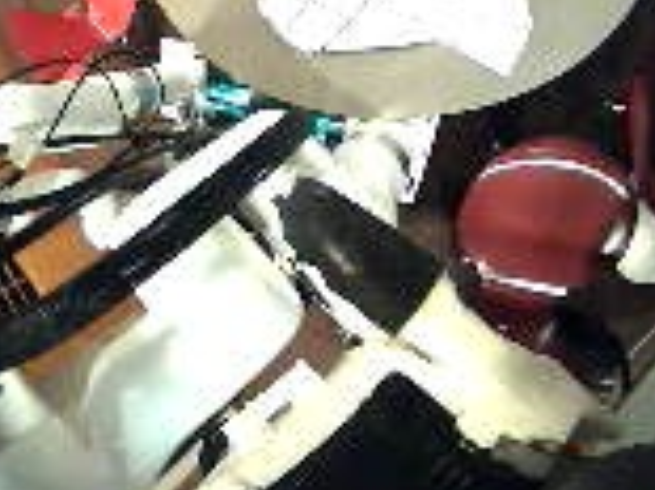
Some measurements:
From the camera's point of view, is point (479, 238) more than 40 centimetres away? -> yes
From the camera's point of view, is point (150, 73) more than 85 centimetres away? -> no
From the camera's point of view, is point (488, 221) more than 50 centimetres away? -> yes
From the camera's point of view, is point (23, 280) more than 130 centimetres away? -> yes
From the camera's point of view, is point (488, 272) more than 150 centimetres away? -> no
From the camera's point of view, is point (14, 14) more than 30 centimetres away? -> yes
